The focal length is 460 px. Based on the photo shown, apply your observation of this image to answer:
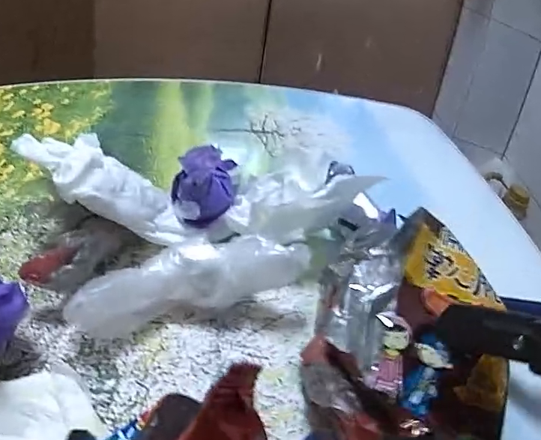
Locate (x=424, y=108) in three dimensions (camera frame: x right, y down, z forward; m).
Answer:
(0.410, -0.308, 1.157)

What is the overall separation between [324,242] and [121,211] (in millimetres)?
123

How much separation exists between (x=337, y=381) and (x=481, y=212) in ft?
0.82

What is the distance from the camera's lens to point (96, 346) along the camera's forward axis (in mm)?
188

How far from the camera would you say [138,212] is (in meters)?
0.23

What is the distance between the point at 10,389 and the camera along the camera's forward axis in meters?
0.14

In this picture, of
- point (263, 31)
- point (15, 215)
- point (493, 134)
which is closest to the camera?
point (15, 215)

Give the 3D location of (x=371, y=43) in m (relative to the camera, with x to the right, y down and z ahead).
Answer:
(0.258, -0.448, 1.076)

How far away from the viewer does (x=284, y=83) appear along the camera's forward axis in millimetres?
1155

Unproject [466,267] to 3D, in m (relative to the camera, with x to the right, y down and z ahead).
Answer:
(0.090, 0.018, 0.197)

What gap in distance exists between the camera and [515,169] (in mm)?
942

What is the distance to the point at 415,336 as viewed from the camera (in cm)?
17.5

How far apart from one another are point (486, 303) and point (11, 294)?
0.666ft

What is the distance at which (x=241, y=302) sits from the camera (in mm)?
227

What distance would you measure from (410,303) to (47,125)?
334mm

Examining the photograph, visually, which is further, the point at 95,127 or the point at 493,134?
the point at 493,134

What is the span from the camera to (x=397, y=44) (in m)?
1.07

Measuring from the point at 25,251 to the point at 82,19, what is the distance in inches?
39.51

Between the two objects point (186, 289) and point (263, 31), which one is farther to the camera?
point (263, 31)

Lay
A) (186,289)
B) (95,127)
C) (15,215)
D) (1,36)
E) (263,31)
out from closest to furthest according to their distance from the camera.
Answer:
(186,289) < (15,215) < (95,127) < (1,36) < (263,31)

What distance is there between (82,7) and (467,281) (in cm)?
112.9

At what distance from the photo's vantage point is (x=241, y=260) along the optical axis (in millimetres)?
207

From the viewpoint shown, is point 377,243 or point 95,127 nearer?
point 377,243
